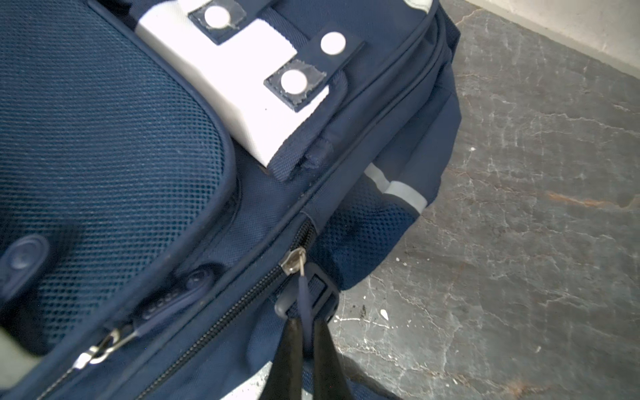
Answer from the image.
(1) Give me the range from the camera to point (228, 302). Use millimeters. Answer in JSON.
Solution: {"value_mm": 85}
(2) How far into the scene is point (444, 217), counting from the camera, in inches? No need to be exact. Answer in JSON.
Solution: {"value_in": 8}
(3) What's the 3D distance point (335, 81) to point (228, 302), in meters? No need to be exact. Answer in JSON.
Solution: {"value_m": 0.11}
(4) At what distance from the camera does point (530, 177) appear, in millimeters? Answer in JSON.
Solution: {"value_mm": 223}
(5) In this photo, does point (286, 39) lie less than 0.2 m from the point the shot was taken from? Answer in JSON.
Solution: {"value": true}
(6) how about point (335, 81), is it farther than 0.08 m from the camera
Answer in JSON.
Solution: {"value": true}
